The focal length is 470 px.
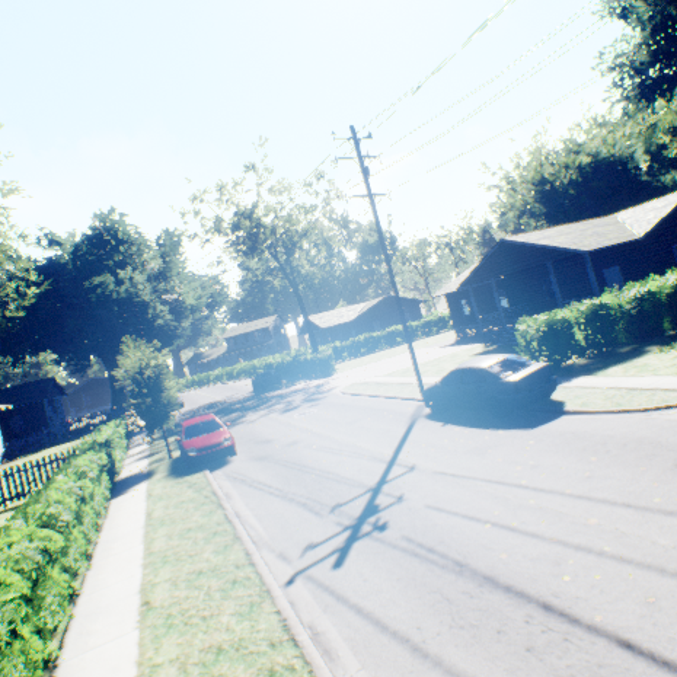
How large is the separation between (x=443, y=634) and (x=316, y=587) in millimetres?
2413

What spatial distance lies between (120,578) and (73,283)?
61.3 metres

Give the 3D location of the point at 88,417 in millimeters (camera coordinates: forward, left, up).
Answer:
(45216, 23908, -7384)

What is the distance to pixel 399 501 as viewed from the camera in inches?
390

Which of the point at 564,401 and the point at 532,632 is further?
the point at 564,401

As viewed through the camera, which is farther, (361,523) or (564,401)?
(564,401)

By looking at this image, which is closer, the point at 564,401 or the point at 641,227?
the point at 564,401

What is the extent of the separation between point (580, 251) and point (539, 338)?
29.9 ft

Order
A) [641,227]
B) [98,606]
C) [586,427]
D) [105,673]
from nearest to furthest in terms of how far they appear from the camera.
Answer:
[105,673]
[98,606]
[586,427]
[641,227]

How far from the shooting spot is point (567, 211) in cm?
5708

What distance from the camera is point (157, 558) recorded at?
10.1m

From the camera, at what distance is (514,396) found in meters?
13.4

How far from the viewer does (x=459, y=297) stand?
4319cm

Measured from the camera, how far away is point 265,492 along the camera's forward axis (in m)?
13.0

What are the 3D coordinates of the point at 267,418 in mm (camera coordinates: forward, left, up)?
(26115, 3929, -4354)

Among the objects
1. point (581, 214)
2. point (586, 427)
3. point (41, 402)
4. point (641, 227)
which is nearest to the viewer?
point (586, 427)

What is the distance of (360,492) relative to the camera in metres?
11.0

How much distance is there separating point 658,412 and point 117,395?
214 ft

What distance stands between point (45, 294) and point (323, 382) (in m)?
41.0

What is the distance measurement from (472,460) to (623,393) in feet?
16.9

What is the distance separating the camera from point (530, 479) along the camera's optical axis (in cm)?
921

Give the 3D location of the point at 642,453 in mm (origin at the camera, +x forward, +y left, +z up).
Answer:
(9024, -5817, -2171)

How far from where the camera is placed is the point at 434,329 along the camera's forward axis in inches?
2424
